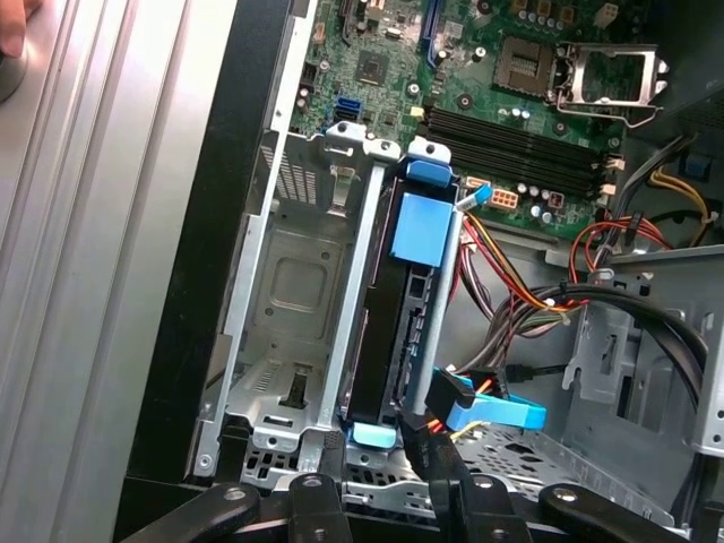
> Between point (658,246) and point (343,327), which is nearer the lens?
point (343,327)
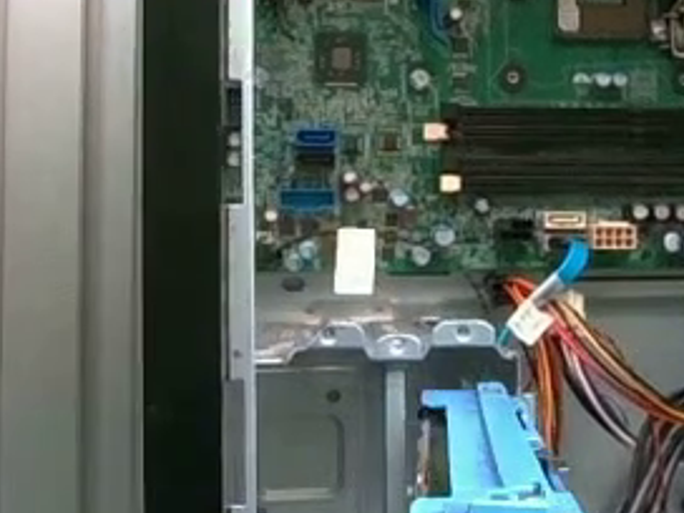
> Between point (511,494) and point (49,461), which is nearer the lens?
point (511,494)
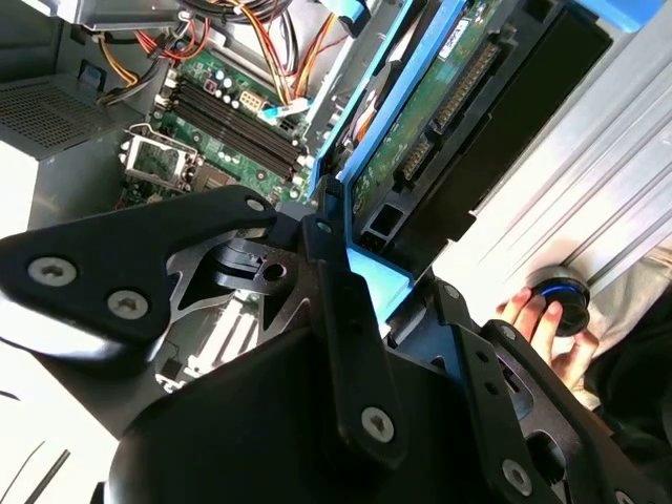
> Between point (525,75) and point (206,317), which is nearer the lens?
point (525,75)
